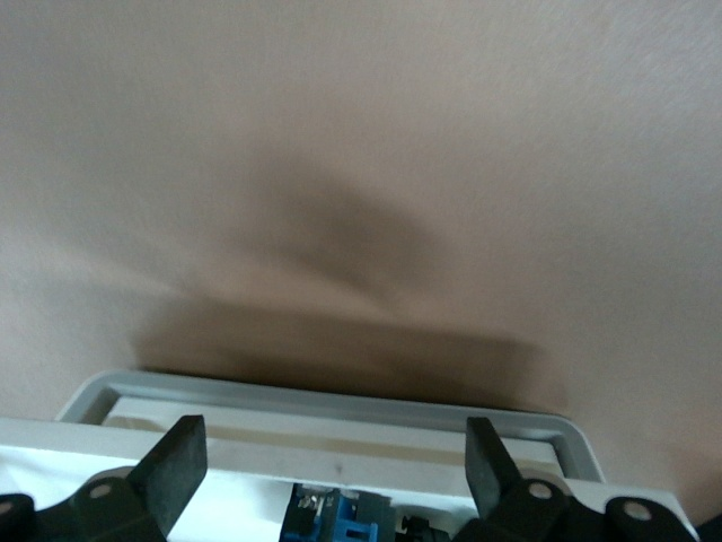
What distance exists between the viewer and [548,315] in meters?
0.21

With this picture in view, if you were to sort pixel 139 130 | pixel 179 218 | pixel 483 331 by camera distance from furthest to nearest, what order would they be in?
pixel 483 331, pixel 179 218, pixel 139 130

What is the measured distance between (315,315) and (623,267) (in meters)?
0.15

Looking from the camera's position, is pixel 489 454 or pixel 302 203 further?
pixel 302 203

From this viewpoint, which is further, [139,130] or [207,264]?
[207,264]

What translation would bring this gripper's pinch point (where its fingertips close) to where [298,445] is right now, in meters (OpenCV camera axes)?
(-0.025, 0.029, 0.072)

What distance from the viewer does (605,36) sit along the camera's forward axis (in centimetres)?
14.5

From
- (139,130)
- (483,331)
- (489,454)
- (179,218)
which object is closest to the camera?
(489,454)

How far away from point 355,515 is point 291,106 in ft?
0.54

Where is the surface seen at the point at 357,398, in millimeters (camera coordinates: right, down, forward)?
(-4, 71, 253)

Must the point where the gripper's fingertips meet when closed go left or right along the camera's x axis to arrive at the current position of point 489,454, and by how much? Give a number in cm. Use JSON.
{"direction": "right", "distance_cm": 4.6}

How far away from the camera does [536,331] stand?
0.720 feet

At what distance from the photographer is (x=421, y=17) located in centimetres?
14.8

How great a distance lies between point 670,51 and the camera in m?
0.15

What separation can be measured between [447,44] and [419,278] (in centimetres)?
10.0

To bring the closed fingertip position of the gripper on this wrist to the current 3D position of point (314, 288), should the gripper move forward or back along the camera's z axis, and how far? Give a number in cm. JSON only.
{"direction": "forward", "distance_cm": 5.4}

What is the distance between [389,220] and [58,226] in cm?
16.2

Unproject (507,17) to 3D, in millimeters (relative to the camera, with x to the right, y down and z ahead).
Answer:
(48, -86, 145)

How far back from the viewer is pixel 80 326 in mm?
250

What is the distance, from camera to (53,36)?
16.3 centimetres

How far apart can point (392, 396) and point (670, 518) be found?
0.17m

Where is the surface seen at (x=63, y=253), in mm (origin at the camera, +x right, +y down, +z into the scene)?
(-153, -11, 221)

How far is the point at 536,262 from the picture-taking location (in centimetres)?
19.7

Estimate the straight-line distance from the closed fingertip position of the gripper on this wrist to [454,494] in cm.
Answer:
5.2

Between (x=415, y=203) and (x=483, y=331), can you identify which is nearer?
(x=415, y=203)

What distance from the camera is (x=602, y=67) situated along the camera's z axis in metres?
0.15

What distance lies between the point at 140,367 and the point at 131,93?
0.17 metres
